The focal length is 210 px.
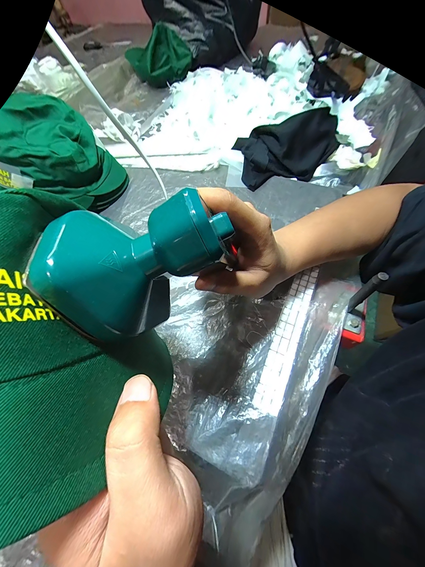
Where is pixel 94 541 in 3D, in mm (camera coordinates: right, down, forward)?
(-42, 92, 77)

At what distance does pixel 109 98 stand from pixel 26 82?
366mm

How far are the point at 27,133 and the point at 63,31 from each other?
235.3 cm

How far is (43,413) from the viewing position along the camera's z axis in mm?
77

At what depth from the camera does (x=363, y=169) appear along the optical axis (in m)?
0.41

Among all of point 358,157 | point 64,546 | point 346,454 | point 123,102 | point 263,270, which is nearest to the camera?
point 64,546

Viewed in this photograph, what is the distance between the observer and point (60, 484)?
0.236ft

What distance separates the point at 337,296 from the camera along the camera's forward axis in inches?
11.56

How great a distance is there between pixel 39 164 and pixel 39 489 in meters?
0.38

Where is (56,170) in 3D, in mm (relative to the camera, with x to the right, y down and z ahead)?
(-229, -166, 316)

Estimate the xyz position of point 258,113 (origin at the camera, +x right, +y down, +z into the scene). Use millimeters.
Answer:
(100, -368, 464)

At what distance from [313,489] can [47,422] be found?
0.41 m

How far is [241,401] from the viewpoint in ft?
0.74

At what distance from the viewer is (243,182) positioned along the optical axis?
1.346ft

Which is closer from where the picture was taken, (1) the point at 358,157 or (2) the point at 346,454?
(2) the point at 346,454

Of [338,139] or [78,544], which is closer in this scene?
[78,544]

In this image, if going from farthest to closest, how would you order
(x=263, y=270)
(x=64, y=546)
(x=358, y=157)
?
(x=358, y=157), (x=263, y=270), (x=64, y=546)

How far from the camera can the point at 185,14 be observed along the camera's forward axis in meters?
0.67

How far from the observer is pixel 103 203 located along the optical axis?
39.5 cm

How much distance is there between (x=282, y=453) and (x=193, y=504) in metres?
0.16

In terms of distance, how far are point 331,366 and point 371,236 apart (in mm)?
170

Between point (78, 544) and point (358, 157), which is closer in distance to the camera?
point (78, 544)

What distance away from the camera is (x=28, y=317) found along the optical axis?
3.36 inches
